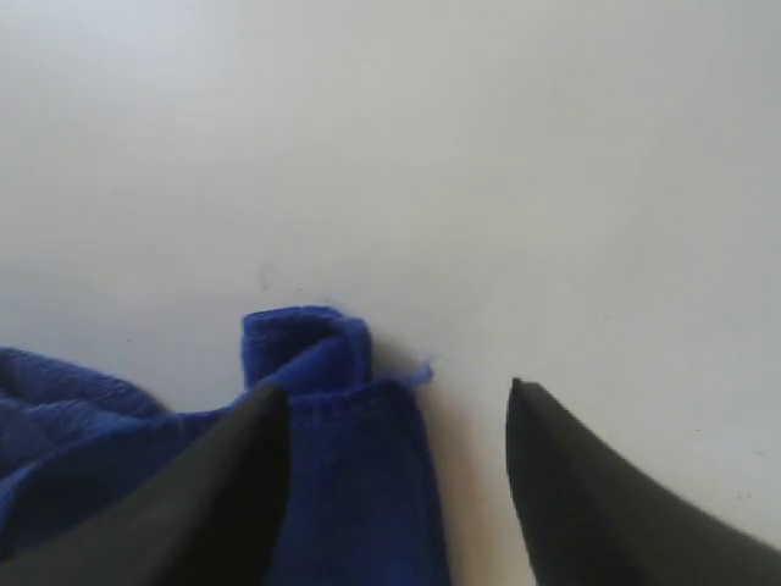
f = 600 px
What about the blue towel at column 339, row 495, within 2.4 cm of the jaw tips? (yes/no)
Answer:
no
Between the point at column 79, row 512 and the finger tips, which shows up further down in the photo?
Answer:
the point at column 79, row 512
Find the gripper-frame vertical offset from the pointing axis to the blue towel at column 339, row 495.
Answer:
down 3.6 cm
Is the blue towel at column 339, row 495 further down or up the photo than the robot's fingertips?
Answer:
down
